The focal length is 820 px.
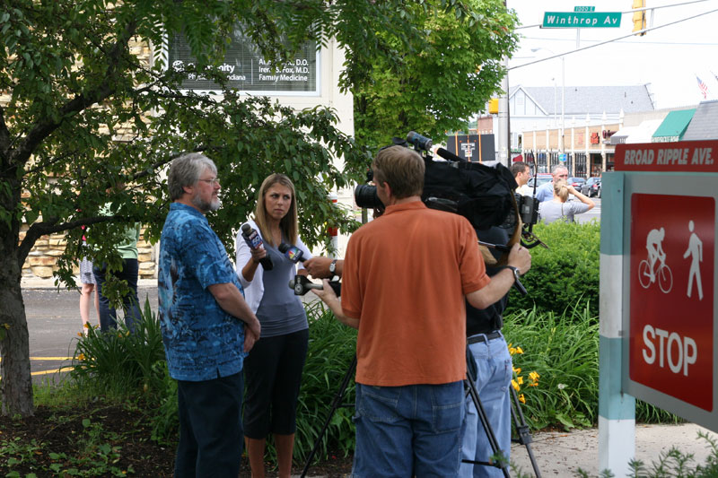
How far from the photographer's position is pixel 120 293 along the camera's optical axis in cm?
649

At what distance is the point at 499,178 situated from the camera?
3713 millimetres

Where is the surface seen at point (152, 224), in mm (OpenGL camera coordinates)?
(-1390, 96, -5512)

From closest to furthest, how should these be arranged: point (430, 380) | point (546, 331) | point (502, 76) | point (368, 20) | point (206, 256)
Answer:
1. point (430, 380)
2. point (206, 256)
3. point (368, 20)
4. point (546, 331)
5. point (502, 76)

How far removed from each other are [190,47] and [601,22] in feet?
61.4

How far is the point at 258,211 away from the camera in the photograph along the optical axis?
484 cm

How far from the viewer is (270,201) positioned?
15.8 feet

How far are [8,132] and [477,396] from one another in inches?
154

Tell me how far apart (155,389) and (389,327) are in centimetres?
335

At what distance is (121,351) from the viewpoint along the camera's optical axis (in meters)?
6.45

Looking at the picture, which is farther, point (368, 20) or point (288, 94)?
point (288, 94)

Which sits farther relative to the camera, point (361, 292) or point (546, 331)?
point (546, 331)

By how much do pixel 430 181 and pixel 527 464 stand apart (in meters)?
2.49

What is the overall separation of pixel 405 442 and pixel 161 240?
1550mm

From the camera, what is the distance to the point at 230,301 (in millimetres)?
3898

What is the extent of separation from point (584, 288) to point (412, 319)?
4.66 m

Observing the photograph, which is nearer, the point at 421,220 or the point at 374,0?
the point at 421,220

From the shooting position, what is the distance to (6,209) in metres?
5.04

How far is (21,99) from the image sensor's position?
5.49 metres

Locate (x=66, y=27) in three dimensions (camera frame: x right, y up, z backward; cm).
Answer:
(-178, 129, -500)

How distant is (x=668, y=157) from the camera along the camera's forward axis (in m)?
2.70

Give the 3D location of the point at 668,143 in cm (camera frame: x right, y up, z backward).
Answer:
(102, 31, -271)

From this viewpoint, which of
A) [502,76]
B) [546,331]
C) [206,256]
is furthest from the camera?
[502,76]
